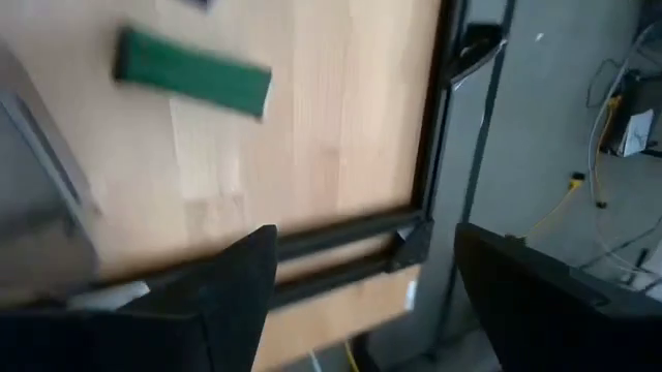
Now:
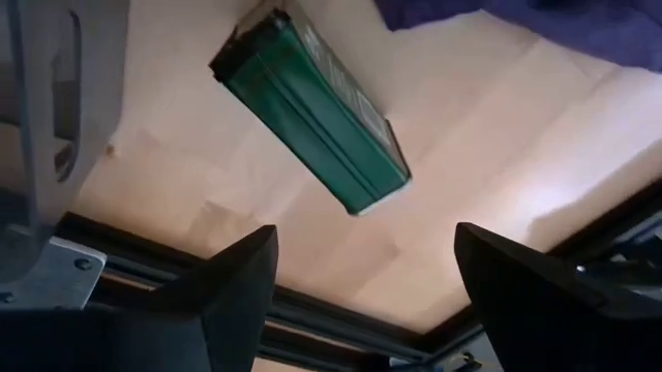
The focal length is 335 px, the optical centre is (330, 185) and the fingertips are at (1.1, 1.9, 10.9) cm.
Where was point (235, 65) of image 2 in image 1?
[124, 64]
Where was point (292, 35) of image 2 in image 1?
[137, 41]
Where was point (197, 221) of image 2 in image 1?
[188, 223]
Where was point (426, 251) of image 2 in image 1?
[353, 136]
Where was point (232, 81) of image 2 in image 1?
[128, 73]
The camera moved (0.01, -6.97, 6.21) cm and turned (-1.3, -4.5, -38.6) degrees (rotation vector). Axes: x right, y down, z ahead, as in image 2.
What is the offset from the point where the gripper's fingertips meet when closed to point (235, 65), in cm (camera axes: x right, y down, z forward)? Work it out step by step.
Same point in image 1: (124, 64)
Lens distortion: small
Corrected for the turn = (124, 64) rotated by (1.3, 4.5, 38.6) degrees = (273, -32)
Disparity in y = -32 - 65 = -97 px
Pixels from centre = -32 - 185 = -217 px
Depth = (focal length * move down - pixels from centre * move ahead) / disparity = (335 * (-6.97) - (-217) * 6.21) / (-97) = (-2334.95 - (-1347.57)) / (-97) = -987.38 / (-97) = 10.2 cm
Right of the camera = (x - centre x) * depth / focal length = (235 - 330) * 10.2 / 335 = -2.9 cm
Down from the camera = (y - centre y) * depth / focal length = (65 - 185) * 10.2 / 335 = -3.7 cm
Offset = (right, down, depth) - fingertips = (-2.9, -3.7, 10.2) - (1.1, 1.9, 10.9) = (-4.0, -5.6, -0.7) cm
Would the fingertips close on that exact spot? no
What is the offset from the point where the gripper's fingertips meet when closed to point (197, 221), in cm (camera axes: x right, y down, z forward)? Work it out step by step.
Same point in image 1: (188, 223)
Lens distortion: small
Corrected for the turn = (188, 223) rotated by (1.3, 4.5, 38.6) degrees = (226, 129)
Disparity in y = 129 - 221 = -92 px
Pixels from centre = 129 - 185 = -56 px
Depth = (focal length * move down - pixels from centre * move ahead) / disparity = (335 * (-6.97) - (-56) * 6.21) / (-92) = (-2334.95 - (-347.76)) / (-92) = -1987.19 / (-92) = 21.6 cm
Right of the camera = (x - centre x) * depth / focal length = (197 - 330) * 21.6 / 335 = -8.6 cm
Down from the camera = (y - centre y) * depth / focal length = (221 - 185) * 21.6 / 335 = 2.3 cm
Offset = (right, down, depth) - fingertips = (-8.6, 2.3, 21.6) - (1.1, 1.9, 10.9) = (-9.7, 0.4, 10.7) cm
Would the fingertips close on that exact spot? no
